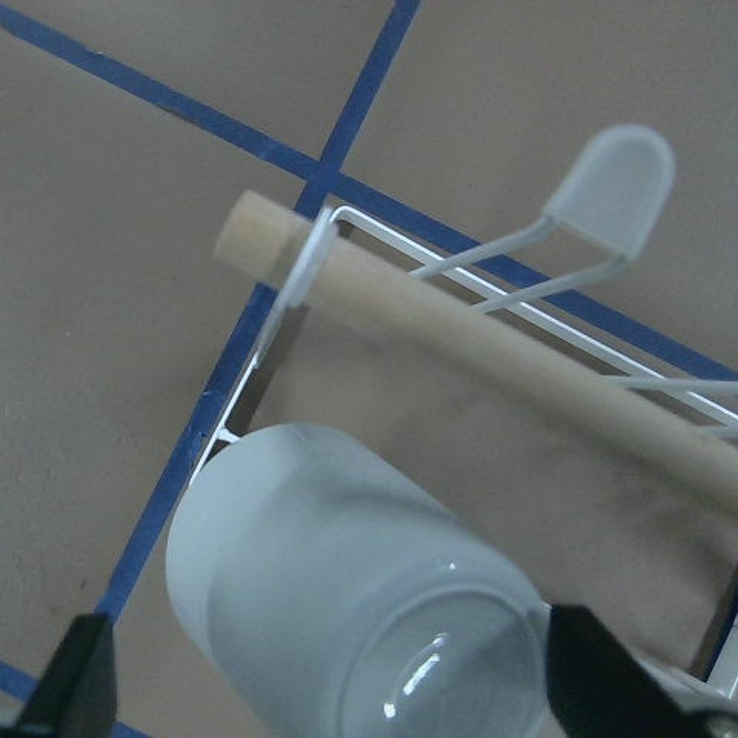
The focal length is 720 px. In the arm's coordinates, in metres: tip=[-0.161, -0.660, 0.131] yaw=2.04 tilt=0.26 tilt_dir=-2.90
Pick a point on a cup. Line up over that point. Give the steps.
Cup: at (348, 600)
Where the gripper would land: (326, 626)
Error right in the picture ≈ 0.001 m
Error up in the picture ≈ 0.011 m
Picture right, in the arm's axes = (cos(yaw), sin(yaw)) = (cos(2.04), sin(2.04)) = (-0.452, 0.892)
Picture up, in the arm's axes = (-sin(yaw), cos(yaw)) = (-0.892, -0.452)
Move = error right · picture right + error up · picture up = 0.001 · (-0.452, 0.892) + 0.011 · (-0.892, -0.452) = (-0.010, -0.004) m
Target = tip + move = (-0.161, -0.660) + (-0.010, -0.004) = (-0.171, -0.664) m
Length of the move = √((-0.010)² + (-0.004)²) = 0.011 m
Already lined up (within 0.02 m)? 0.011 < 0.02, so yes
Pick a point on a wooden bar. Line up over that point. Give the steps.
Wooden bar: at (501, 346)
Where the gripper would land: (326, 626)
Error right in the picture ≈ 0.024 m
Error up in the picture ≈ 0.054 m
Picture right, in the arm's axes = (cos(yaw), sin(yaw)) = (cos(2.04), sin(2.04)) = (-0.452, 0.892)
Picture up, in the arm's axes = (-sin(yaw), cos(yaw)) = (-0.892, -0.452)
Move = error right · picture right + error up · picture up = 0.024 · (-0.452, 0.892) + 0.054 · (-0.892, -0.452) = (-0.059, -0.003) m
Target = tip + move = (-0.161, -0.660) + (-0.059, -0.003) = (-0.220, -0.663) m
Length of the move = √((-0.059)² + (-0.003)²) = 0.059 m
Already lined up (within 0.02 m)? 0.059 ≥ 0.02, so no
